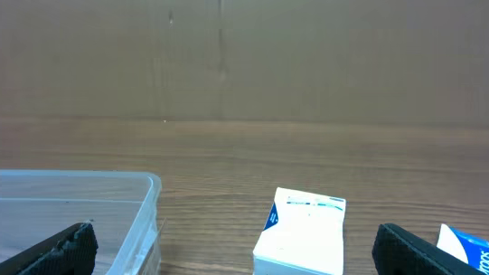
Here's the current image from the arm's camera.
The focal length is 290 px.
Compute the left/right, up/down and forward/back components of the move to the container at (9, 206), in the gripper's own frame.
Using the gripper's own axes, the move from the fingertips to the container at (9, 206) is 9.8 inches to the left, 5.5 inches down and 7.4 inches forward.

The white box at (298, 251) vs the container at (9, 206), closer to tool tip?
Between the container and the white box at (298, 251), the end-of-arm tool is nearest to the white box.

